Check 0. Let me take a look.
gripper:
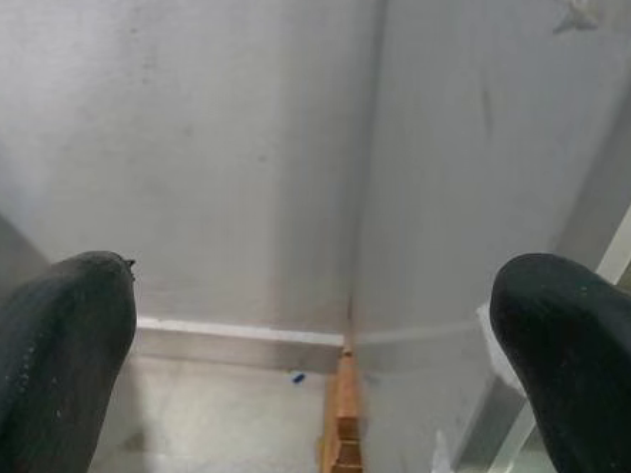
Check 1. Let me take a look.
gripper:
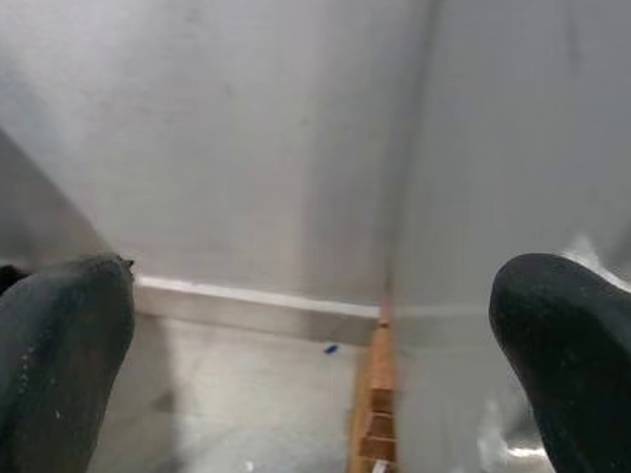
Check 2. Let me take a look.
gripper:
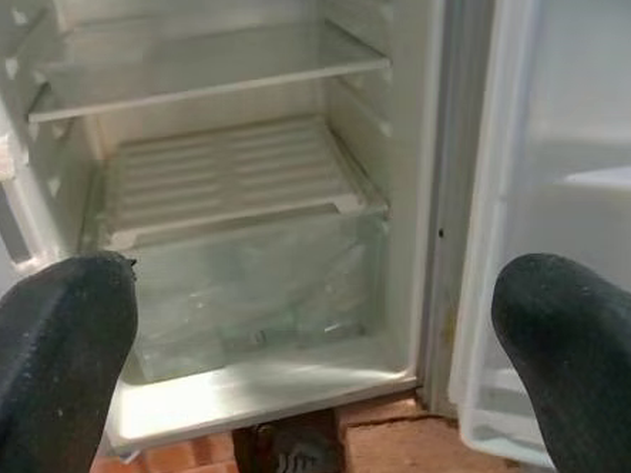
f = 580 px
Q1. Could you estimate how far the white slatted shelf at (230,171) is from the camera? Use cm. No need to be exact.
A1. about 79 cm

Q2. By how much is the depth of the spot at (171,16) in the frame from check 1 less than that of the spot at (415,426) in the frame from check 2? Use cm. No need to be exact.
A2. 12 cm

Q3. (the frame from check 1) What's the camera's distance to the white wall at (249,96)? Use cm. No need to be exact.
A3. about 69 cm

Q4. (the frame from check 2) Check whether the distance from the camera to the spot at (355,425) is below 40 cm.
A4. no

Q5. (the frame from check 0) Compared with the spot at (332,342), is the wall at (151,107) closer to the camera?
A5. yes

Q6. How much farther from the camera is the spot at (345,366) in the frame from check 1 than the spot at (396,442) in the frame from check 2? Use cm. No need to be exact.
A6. 20 cm

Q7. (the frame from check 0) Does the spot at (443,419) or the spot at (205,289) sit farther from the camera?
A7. the spot at (205,289)

